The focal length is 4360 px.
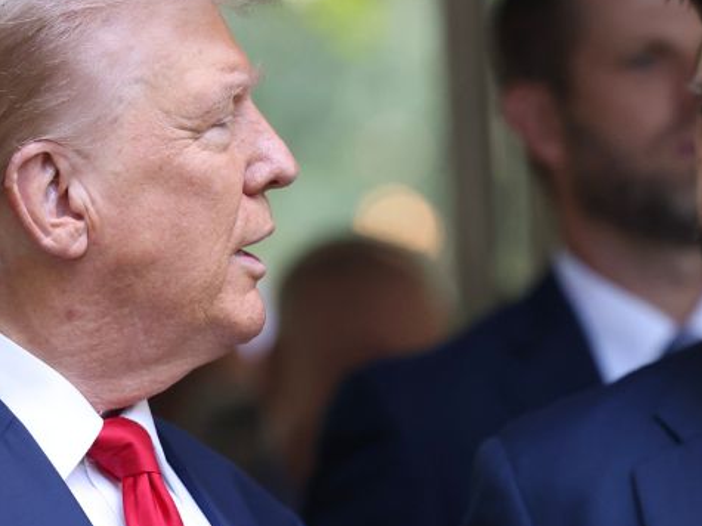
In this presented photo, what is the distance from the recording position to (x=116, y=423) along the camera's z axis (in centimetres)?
488

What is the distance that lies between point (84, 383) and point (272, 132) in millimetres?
442

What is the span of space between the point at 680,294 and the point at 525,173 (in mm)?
5663

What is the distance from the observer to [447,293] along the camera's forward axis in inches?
598

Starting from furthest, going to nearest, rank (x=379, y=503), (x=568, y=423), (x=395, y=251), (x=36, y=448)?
(x=395, y=251) → (x=379, y=503) → (x=568, y=423) → (x=36, y=448)

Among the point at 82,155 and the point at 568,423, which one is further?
the point at 568,423

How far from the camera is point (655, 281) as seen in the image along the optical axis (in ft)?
25.1

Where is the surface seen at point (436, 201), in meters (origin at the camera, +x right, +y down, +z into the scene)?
(0.30, -0.22, 15.49)

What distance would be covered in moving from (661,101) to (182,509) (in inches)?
111

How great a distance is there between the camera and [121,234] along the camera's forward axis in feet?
15.6

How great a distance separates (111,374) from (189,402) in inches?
234

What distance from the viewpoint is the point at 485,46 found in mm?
13477

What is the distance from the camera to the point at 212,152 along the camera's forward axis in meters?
4.87

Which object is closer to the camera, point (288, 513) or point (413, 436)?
point (288, 513)

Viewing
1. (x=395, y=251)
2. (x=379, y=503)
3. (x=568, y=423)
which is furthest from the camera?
(x=395, y=251)

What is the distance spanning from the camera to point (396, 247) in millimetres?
12536

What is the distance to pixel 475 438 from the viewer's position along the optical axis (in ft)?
23.5

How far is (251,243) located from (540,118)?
3072mm

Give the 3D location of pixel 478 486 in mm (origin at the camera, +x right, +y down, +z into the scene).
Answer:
(167, 295, 5733)

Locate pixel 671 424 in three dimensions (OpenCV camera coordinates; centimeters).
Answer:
(42, 21, 570)

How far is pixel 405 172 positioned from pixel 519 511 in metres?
15.3

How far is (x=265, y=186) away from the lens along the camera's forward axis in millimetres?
5066

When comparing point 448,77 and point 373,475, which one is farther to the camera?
point 448,77
